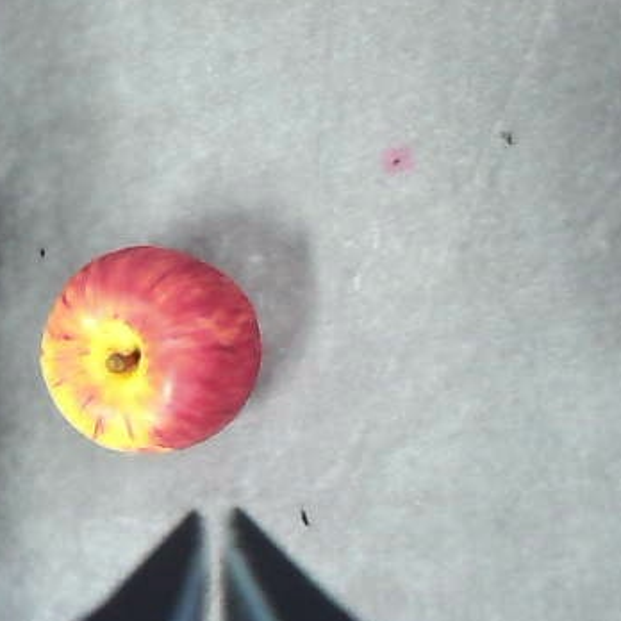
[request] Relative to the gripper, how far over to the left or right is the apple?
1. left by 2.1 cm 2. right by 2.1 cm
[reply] 1. left by 2.1 cm
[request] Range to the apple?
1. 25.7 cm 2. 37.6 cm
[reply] 1. 25.7 cm
